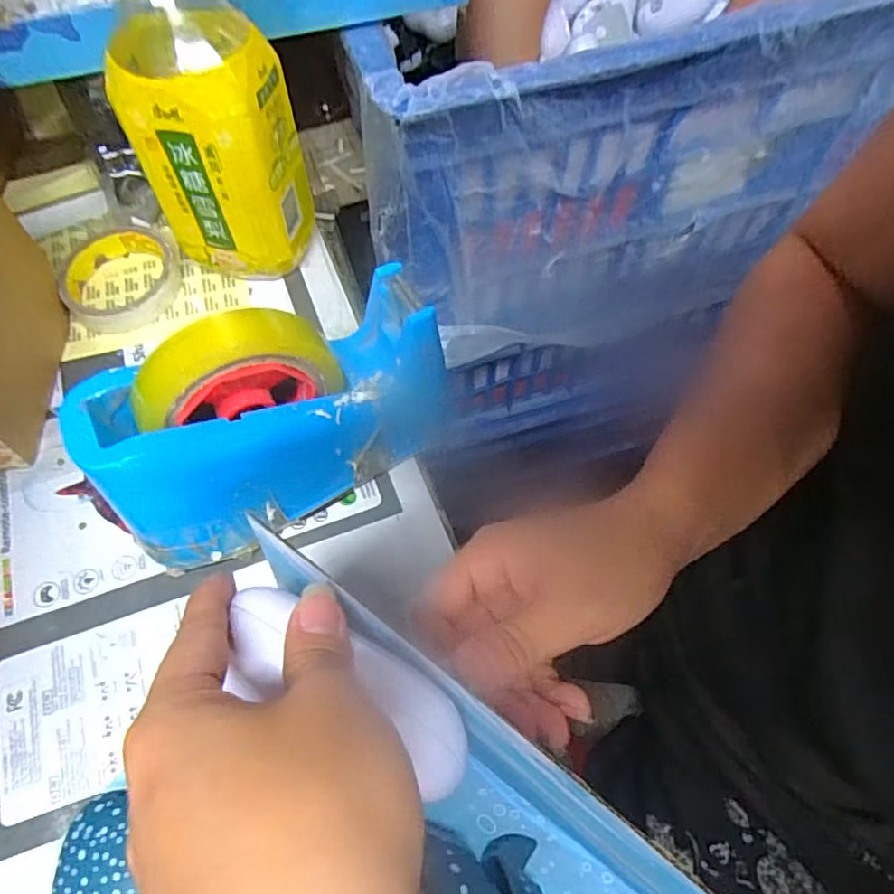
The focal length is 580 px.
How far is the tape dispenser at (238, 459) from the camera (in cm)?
31.7
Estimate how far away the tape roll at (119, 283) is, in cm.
44.3
